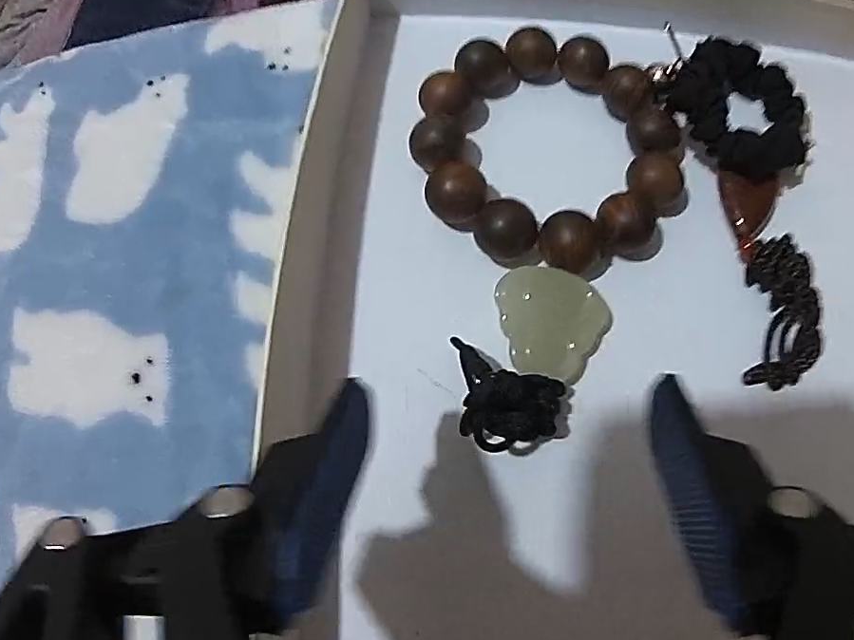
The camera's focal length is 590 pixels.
Let me know the depth of the pale green jade pendant at (552,313). Measure in cm.
16.7
Grasp planning: width of the pale green jade pendant at (552,313) in cm?
3.2
